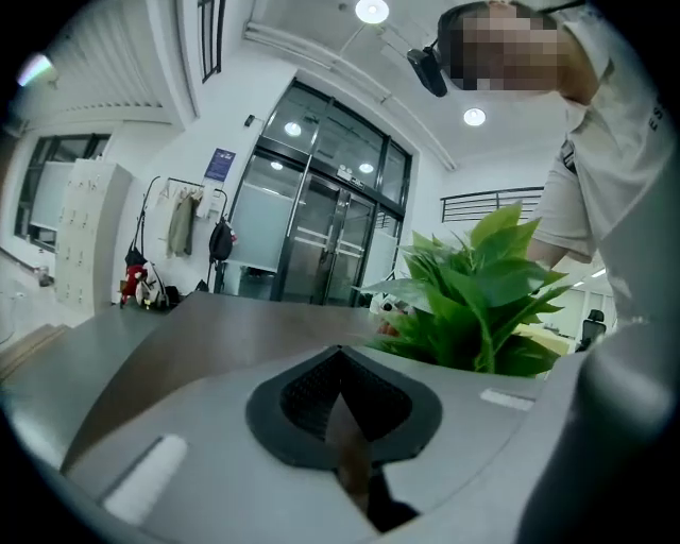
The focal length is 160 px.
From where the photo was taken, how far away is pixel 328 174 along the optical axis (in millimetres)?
2457

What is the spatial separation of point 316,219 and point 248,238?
1096mm

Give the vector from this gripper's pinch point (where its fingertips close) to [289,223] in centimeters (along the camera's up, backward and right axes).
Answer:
(75.2, -222.3, -77.2)

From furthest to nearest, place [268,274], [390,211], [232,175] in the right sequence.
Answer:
[390,211] → [268,274] → [232,175]

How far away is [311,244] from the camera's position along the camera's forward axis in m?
2.574

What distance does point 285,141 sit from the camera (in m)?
2.064

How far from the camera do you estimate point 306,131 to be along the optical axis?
7.203 feet

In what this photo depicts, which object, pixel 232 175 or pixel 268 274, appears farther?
pixel 268 274

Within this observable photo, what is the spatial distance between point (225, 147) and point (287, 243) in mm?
1587

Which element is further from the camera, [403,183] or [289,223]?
[403,183]

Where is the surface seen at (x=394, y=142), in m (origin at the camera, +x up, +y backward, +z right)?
(3.042, -3.144, 1.321)

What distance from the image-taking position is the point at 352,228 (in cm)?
290.2

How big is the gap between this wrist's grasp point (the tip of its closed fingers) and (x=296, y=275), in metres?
2.517

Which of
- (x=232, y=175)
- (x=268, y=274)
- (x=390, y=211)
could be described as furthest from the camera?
(x=390, y=211)

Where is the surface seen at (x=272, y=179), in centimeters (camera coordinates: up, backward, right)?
(135.8, -211.5, -100.6)

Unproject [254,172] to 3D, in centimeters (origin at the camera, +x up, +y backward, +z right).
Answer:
(141.1, -196.4, -123.9)

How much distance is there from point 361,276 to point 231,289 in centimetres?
226.9

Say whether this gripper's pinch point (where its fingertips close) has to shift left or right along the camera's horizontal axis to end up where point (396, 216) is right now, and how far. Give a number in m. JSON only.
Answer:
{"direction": "right", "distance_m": 1.274}

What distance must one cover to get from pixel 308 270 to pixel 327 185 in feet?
4.878

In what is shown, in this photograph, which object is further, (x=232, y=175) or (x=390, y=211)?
(x=390, y=211)

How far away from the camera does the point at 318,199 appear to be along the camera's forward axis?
2505 mm

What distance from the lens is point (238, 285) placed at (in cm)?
213.3

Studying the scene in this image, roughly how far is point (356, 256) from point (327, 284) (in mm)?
770

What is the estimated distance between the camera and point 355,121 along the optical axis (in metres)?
2.605

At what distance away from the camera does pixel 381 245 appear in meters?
3.265

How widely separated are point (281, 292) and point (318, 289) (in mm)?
639

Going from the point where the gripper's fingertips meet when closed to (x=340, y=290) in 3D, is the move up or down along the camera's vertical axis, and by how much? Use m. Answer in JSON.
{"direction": "down", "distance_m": 0.345}
